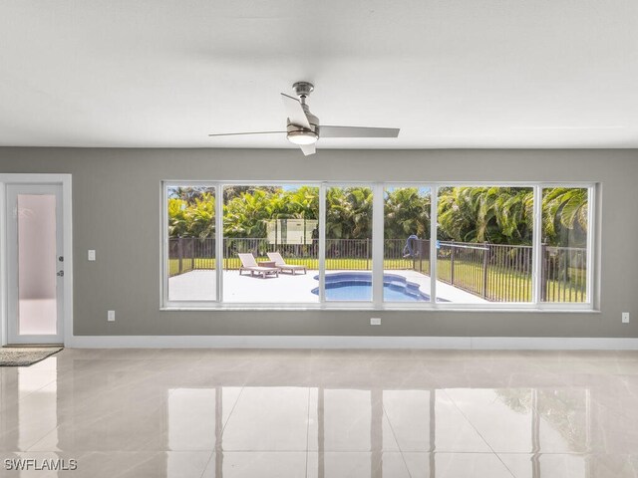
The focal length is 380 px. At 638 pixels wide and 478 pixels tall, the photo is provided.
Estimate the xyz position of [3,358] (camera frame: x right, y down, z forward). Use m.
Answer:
(-3.49, 1.33, 4.22)

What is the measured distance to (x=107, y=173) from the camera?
185 inches

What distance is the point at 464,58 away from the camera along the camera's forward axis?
2268 millimetres

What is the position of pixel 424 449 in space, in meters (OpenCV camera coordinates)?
(0.71, 1.42, 2.57)

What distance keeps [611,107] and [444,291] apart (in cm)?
262

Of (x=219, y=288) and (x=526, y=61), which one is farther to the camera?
(x=219, y=288)

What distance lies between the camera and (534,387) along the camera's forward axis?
356 centimetres

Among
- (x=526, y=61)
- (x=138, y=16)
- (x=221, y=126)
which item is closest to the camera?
(x=138, y=16)

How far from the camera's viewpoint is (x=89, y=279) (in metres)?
4.71

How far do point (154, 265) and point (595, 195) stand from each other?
5582mm

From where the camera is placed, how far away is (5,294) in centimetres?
469

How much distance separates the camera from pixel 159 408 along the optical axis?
3133 mm

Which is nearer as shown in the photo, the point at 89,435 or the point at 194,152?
the point at 89,435

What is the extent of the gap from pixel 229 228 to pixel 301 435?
114 inches

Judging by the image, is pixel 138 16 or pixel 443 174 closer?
pixel 138 16

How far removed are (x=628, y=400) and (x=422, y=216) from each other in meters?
2.70

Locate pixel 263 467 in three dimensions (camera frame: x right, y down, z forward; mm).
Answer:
(-344, 1421, 2371)

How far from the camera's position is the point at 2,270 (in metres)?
4.66

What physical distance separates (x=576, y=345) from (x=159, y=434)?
4.76 m

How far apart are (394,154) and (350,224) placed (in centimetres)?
103

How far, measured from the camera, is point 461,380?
371 centimetres

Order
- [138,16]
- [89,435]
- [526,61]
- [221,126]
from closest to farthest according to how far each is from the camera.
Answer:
[138,16] → [526,61] → [89,435] → [221,126]

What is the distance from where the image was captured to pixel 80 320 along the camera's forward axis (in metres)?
4.71
